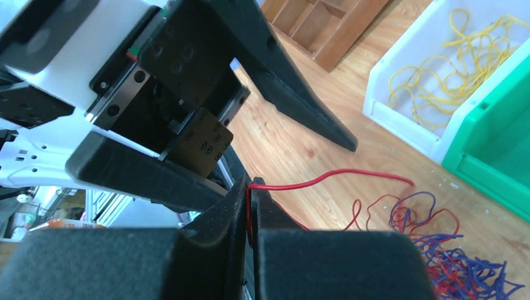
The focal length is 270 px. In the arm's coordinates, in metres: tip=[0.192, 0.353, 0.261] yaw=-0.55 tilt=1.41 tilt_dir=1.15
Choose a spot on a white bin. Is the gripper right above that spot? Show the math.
White bin: at (429, 32)
Going straight down, the gripper lands at: (384, 244)
Error right in the image ≈ 0.119 m
Error up in the image ≈ 0.227 m
Image right, in the arm's axes = (cos(yaw), sin(yaw)) = (cos(-0.55), sin(-0.55)) = (0.853, -0.523)
Image up, in the arm's axes = (-sin(yaw), cos(yaw)) = (0.523, 0.853)
Move = error right × image right + error up × image up = 0.119 × (0.853, -0.523) + 0.227 × (0.523, 0.853) = (0.220, 0.131) m
New position = tip + move = (0.192, 0.353) + (0.220, 0.131) = (0.412, 0.484) m
Length of the move = √(0.220² + 0.131²) = 0.256 m
Lined up (within 0.02 m)? 0.256 ≥ 0.02, so no
